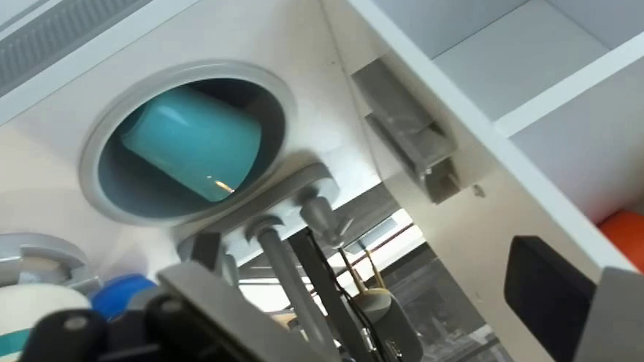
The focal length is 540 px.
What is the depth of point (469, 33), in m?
0.56
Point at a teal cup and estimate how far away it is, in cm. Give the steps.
Location: (193, 136)
Edge pixels: (168, 175), (215, 99)
Size in pixels = √((215 − 168)² + (175 − 99)²) = 89 px
Physical size ≈ 6.5 cm
Depth = focal length × physical size ÷ size in pixels = 540 × 6.5 ÷ 89 = 39.4 cm
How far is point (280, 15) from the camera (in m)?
0.32
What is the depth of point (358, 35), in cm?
29.9
